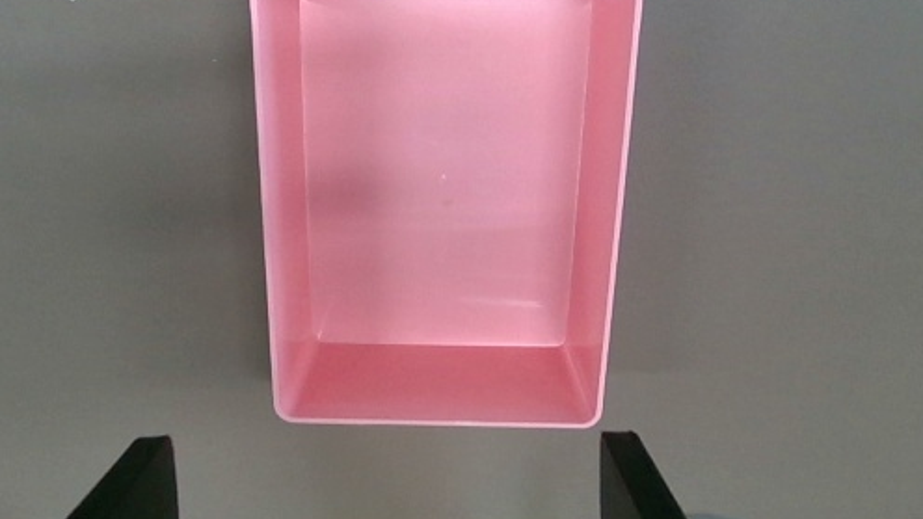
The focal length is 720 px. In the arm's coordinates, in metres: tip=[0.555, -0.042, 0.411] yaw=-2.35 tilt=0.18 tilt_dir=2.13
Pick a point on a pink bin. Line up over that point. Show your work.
Pink bin: pixel (445, 114)
Spot straight below the gripper: (437, 108)
Offset right in the picture ≈ 0.006 m
Offset up in the picture ≈ -0.005 m
Picture right, in the arm's axes = (cos(yaw), sin(yaw)) = (cos(-2.35), sin(-2.35)) = (-0.703, -0.711)
Picture up, in the arm's axes = (-sin(yaw), cos(yaw)) = (0.711, -0.703)
Move = offset right * picture right + offset up * picture up = 0.006 * (-0.703, -0.711) + (-0.005) * (0.711, -0.703) = (-0.008, -0.001) m
Goal = tip + move = (0.555, -0.042) + (-0.008, -0.001) = (0.547, -0.043) m
Distance to move = sqrt((-0.008)^2 + (-0.001)^2) = 0.008 m
Lined up to begin with (within 0.02 m)? 0.008 < 0.02, so yes
